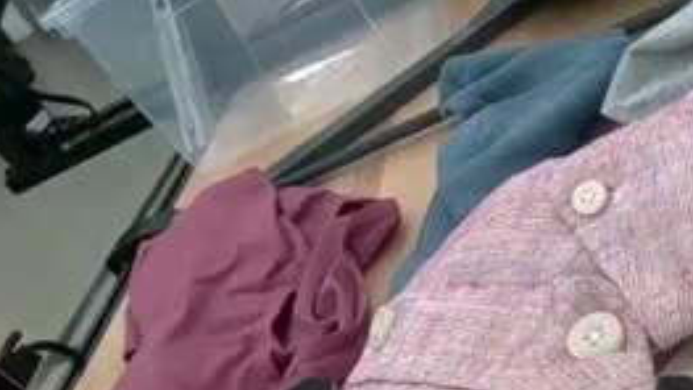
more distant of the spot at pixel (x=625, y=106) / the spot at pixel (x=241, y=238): spot at pixel (x=241, y=238)
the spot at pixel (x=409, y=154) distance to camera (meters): 0.484
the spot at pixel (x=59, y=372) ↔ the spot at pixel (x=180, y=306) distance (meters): 0.125
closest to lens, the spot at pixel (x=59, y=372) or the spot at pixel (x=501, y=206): spot at pixel (x=501, y=206)
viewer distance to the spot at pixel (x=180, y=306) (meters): 0.421
